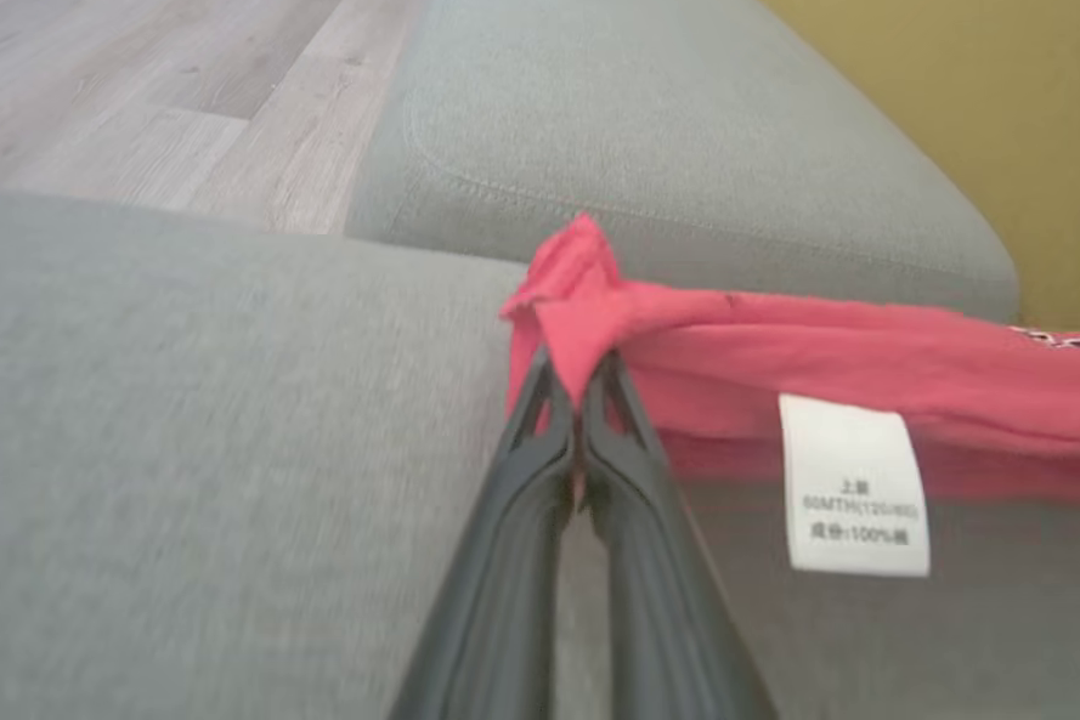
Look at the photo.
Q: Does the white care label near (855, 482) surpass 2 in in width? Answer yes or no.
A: no
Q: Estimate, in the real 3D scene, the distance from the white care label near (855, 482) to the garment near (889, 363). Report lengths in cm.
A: around 3.2 cm
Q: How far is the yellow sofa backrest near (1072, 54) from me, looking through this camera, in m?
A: around 0.532 m
